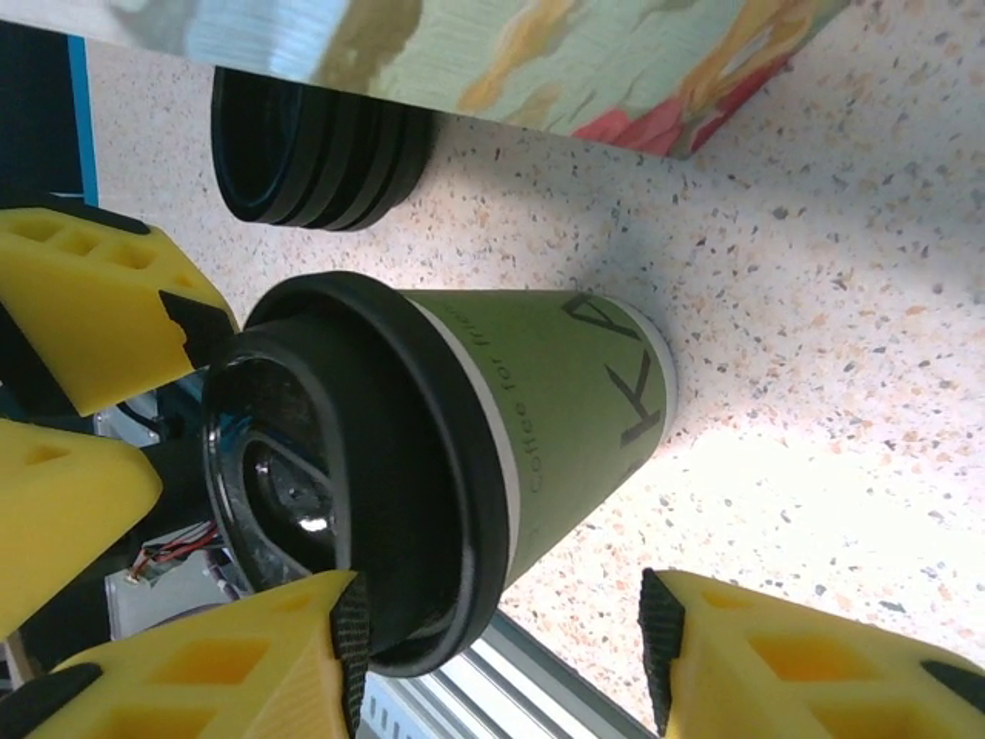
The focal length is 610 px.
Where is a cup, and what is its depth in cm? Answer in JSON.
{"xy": [416, 439], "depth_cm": 10.4}
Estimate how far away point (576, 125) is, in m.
0.132
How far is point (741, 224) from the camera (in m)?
0.169
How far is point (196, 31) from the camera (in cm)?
7.3
